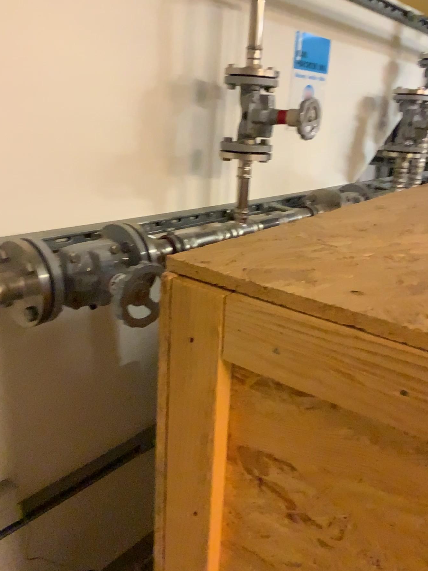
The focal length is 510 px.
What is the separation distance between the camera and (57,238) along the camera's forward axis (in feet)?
3.29

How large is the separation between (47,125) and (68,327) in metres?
0.49

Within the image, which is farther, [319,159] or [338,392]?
[319,159]

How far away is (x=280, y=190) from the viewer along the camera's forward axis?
6.04 feet

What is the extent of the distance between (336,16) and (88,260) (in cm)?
142

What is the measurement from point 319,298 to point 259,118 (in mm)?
1029

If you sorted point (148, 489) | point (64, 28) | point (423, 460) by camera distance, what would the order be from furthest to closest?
point (148, 489) > point (64, 28) > point (423, 460)

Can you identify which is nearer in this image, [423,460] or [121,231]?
[423,460]

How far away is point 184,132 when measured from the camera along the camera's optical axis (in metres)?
1.41

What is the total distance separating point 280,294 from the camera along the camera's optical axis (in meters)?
0.41

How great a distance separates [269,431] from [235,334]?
10 cm

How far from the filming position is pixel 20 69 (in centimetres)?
103

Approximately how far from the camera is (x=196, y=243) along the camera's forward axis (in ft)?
4.29

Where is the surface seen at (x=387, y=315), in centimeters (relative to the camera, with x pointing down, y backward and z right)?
(2, -36, 12)

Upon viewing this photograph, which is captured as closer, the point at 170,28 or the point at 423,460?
the point at 423,460

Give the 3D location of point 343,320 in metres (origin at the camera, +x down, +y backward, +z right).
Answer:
(0.03, -0.37, 0.09)

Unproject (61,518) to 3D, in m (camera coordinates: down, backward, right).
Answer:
(0.65, -1.46, -0.43)

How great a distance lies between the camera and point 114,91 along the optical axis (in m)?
1.20

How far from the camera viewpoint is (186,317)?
0.46 m

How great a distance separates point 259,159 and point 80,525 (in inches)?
46.5

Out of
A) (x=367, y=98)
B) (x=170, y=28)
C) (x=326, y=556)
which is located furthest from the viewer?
(x=367, y=98)

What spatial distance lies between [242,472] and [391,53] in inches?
87.3

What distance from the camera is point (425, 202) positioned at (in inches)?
32.1
